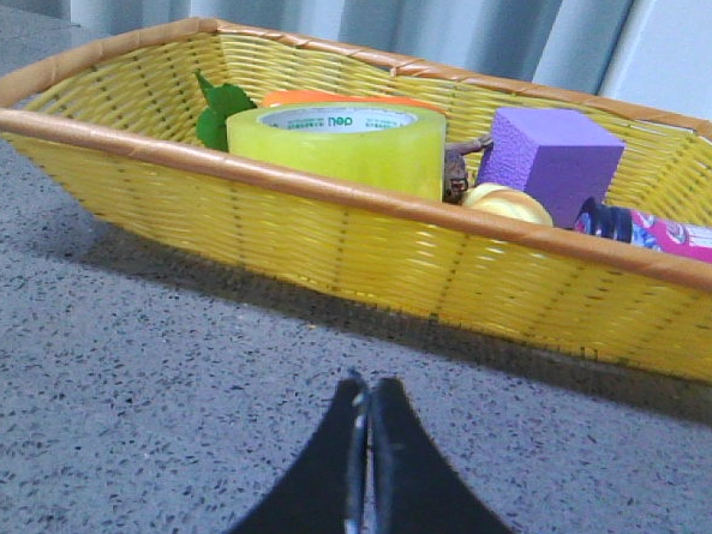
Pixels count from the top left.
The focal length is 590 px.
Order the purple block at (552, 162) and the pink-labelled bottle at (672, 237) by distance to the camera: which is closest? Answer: the pink-labelled bottle
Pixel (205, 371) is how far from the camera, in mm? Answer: 217 millimeters
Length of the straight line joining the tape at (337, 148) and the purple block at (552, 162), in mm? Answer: 153 millimeters
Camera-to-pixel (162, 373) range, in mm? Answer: 213 millimeters
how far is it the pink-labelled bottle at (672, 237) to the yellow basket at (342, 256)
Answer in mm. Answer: 154 millimeters
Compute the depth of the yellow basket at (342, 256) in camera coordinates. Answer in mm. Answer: 239 millimeters
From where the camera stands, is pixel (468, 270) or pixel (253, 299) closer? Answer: pixel (468, 270)
